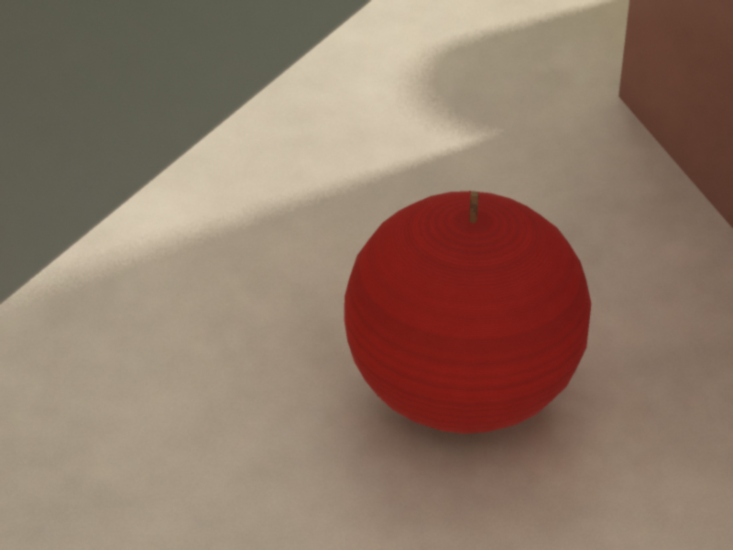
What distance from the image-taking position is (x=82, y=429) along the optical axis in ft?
2.19

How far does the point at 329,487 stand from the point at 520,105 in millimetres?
231

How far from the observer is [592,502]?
646mm

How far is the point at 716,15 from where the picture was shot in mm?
738

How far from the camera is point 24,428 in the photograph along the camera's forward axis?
66.8 cm

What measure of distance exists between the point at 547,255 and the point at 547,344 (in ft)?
0.09

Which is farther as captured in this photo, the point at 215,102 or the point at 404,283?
the point at 215,102

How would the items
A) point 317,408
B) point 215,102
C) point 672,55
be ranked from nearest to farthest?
point 317,408, point 672,55, point 215,102

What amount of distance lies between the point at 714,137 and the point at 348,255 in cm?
14.2

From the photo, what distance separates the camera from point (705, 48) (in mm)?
751

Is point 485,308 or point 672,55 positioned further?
point 672,55

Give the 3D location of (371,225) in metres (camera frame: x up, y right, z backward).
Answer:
(0.018, 0.002, -0.758)

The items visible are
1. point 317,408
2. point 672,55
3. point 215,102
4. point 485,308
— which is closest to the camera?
point 485,308

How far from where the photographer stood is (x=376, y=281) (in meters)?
0.64

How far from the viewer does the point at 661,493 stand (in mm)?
650

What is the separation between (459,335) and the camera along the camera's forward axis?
62.4cm

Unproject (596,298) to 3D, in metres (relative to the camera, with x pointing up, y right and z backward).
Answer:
(-0.008, 0.081, -0.727)

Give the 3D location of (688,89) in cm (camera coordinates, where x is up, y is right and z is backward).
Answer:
(6.9, 12.0, -77.1)

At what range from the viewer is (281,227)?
0.76 m

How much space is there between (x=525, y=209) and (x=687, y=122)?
0.15 metres

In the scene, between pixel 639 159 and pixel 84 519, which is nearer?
pixel 84 519

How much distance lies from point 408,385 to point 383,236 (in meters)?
0.05

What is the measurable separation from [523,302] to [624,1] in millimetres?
297
